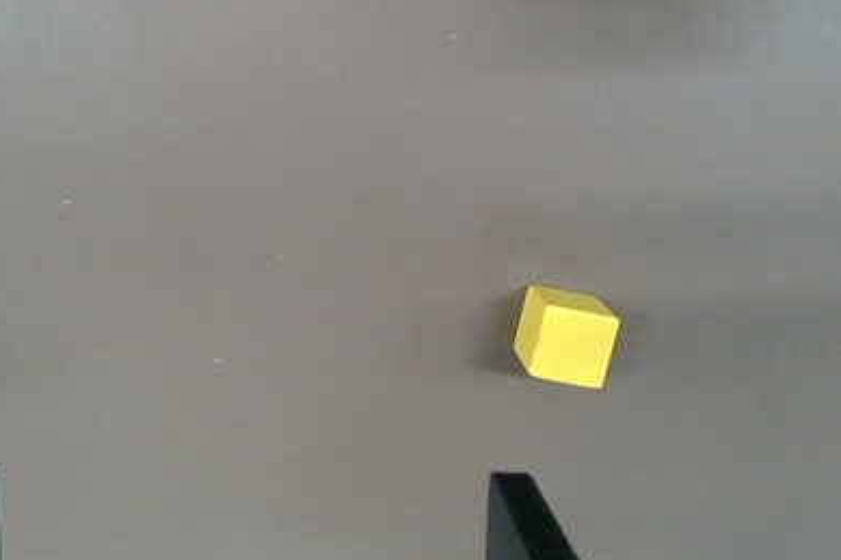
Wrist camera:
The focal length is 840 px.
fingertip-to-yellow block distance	41 cm.
